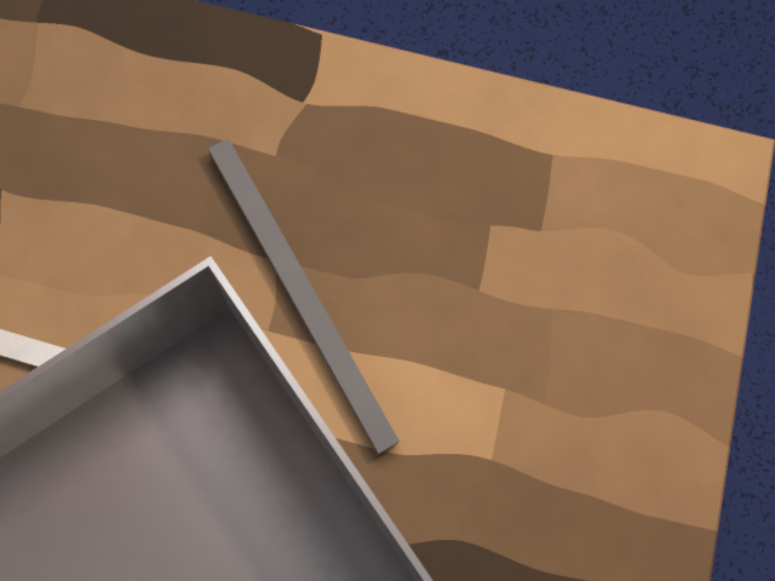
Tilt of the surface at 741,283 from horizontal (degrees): 0 deg
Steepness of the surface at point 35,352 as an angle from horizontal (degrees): 0 deg
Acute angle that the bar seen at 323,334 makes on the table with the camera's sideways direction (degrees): 60 deg
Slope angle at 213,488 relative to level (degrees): 0 deg
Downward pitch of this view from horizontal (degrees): 76 deg
